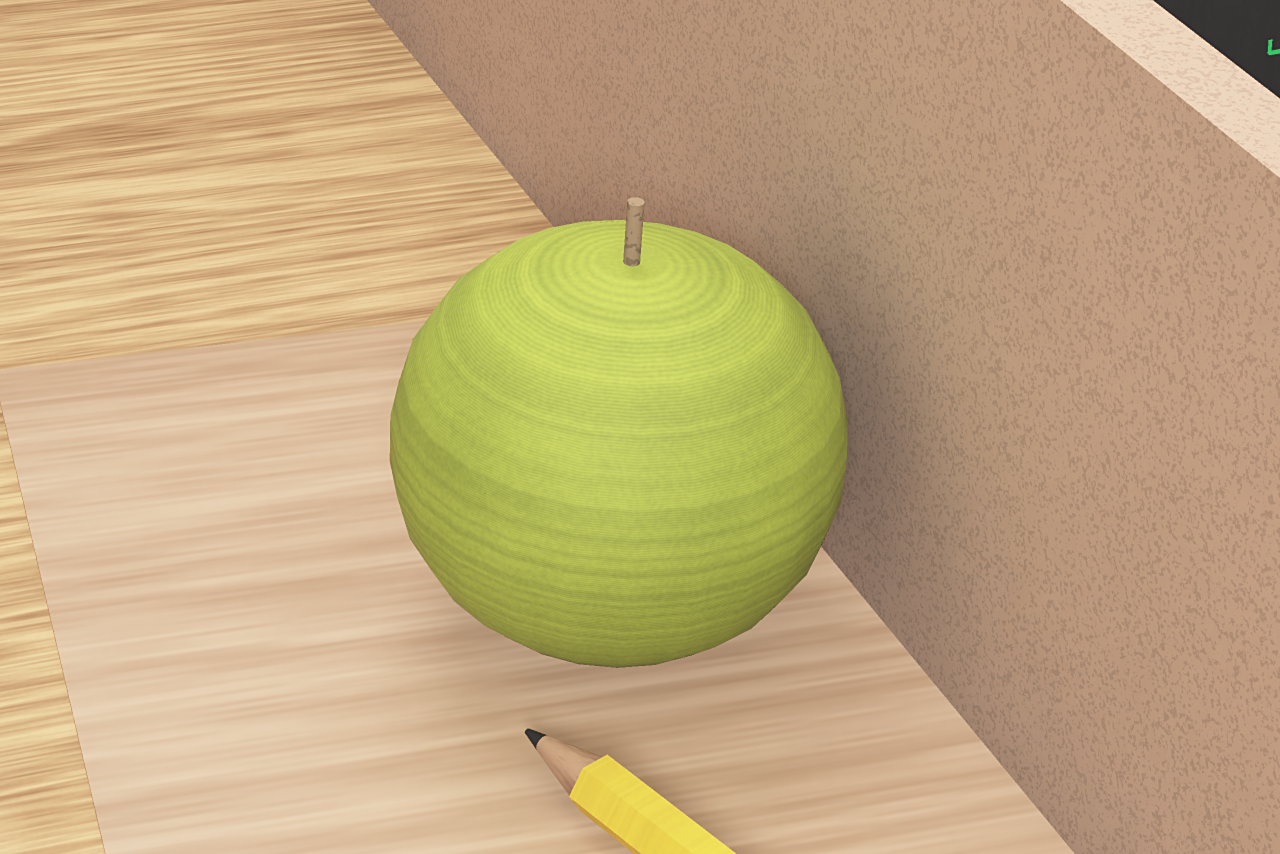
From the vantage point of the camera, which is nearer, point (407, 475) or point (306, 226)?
point (407, 475)

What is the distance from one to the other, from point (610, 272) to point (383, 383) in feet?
0.321

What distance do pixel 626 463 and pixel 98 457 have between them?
0.118 meters

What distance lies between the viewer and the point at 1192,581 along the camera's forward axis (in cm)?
37.6

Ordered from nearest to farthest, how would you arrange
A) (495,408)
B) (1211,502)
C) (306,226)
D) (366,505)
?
(1211,502), (495,408), (366,505), (306,226)

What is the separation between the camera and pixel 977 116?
0.404 metres

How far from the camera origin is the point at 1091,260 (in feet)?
1.259

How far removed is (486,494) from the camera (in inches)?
16.28

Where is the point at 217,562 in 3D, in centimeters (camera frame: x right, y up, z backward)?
(-6.8, -2.2, -46.3)

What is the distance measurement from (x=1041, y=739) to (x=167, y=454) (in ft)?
0.518

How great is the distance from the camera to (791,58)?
452 millimetres

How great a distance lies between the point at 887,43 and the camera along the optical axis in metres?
0.423

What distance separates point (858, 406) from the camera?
45.4 cm

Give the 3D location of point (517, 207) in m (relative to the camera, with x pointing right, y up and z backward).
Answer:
(-0.024, 0.043, -0.563)

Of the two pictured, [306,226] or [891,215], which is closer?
[891,215]

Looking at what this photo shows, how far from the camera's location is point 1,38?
1.995 feet

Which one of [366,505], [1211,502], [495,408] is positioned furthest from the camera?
[366,505]

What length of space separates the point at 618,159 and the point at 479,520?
12.5 centimetres

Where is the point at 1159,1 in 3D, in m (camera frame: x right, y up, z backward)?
(0.093, 0.076, -0.520)

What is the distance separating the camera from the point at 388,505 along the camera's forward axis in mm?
479

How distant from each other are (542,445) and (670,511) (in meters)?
0.020

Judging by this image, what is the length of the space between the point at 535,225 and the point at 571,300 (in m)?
0.144

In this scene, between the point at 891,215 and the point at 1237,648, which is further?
the point at 891,215
